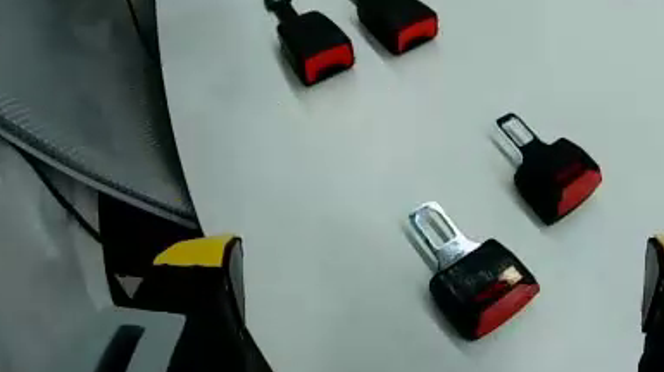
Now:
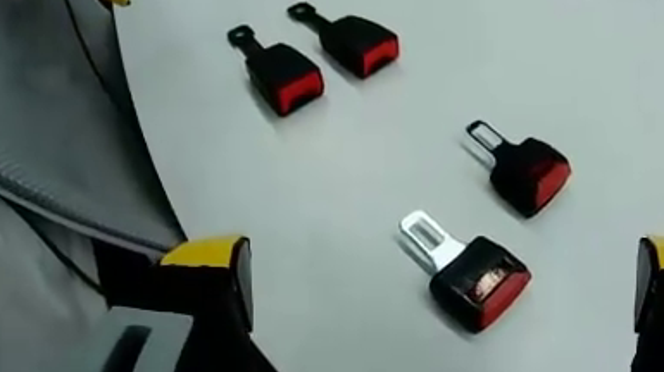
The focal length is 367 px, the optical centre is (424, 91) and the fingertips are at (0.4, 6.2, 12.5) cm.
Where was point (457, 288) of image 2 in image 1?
[457, 291]
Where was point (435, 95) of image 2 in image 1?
[469, 80]
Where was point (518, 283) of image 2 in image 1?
[524, 294]
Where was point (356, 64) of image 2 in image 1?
[390, 40]
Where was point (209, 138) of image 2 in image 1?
[231, 103]
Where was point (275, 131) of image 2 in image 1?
[298, 102]
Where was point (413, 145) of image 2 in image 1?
[438, 132]
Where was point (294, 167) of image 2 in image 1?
[311, 142]
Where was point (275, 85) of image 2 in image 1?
[303, 54]
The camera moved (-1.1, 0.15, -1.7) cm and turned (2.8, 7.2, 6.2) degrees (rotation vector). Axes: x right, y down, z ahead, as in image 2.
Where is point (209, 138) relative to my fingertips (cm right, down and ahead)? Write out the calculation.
Same point in image 1: (231, 103)
Lens distortion: too large to triangulate
Estimated depth ≈ 28.8 cm
Right of the camera ≈ -19.4 cm
Down from the camera ≈ 4.3 cm
Offset = (right, down, depth) − fingertips = (-19.4, 4.3, 28.8) − (0.4, 6.2, 12.5) = (-19.8, -1.9, 16.3) cm
Between the fingers? no
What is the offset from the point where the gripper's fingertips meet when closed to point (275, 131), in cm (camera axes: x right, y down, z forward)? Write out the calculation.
Same point in image 1: (298, 102)
Lens distortion: too large to triangulate
Estimated depth ≈ 30.4 cm
Right of the camera ≈ -13.2 cm
Down from the camera ≈ 3.6 cm
Offset = (right, down, depth) − fingertips = (-13.2, 3.6, 30.4) − (0.4, 6.2, 12.5) = (-13.6, -2.6, 17.9) cm
Between the fingers? no
